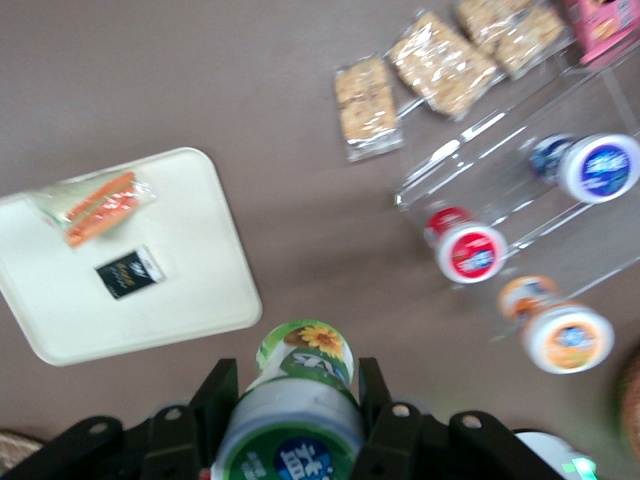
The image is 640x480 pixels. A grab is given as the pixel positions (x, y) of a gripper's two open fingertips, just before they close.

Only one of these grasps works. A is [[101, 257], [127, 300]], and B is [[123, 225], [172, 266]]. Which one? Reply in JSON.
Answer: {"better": "A", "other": "slips"}

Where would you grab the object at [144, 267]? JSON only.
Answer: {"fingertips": [[119, 250], [144, 293]]}

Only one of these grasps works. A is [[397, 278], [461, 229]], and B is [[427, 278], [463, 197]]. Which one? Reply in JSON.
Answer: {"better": "B", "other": "finger_hits_object"}

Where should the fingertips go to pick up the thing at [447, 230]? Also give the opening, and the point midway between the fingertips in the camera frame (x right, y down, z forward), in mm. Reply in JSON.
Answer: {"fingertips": [[430, 270], [495, 218]], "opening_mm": 78, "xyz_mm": [133, 4, 372]}

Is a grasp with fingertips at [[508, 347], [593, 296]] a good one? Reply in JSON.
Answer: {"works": true}

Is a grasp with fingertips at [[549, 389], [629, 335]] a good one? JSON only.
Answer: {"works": false, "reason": "misses"}

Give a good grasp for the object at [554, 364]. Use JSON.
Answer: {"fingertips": [[513, 353], [592, 295]]}

